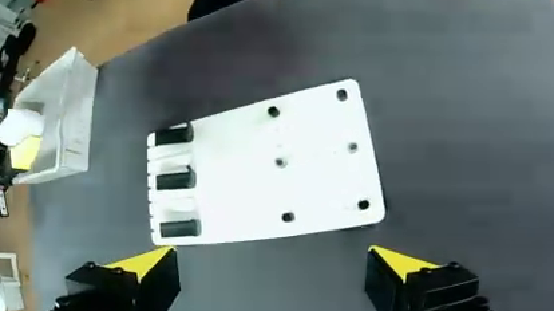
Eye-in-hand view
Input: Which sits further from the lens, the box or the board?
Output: the box
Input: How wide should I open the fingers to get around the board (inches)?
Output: approx. 6.3 in
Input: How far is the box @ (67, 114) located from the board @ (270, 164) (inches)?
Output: approx. 15.1 in
